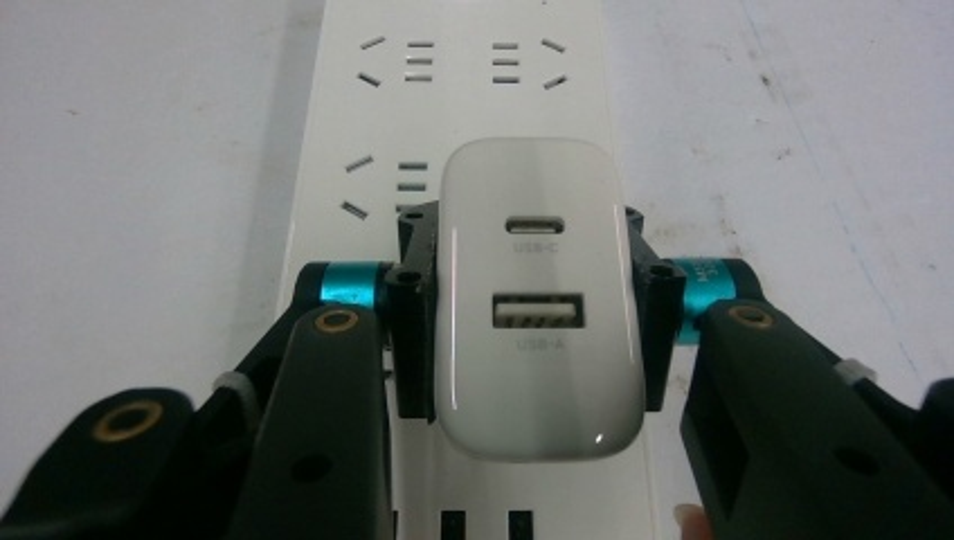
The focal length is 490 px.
With pixel rows counted downward from the top edge, which has the smaller row number, the charger or the power strip?
the power strip

For the power strip and the charger to be equally far from the camera by moving only the charger, should the charger go away from the camera or toward the camera?
away from the camera

Rebuilding this photo as paper cutout layers, should the charger be placed behind the power strip?
no

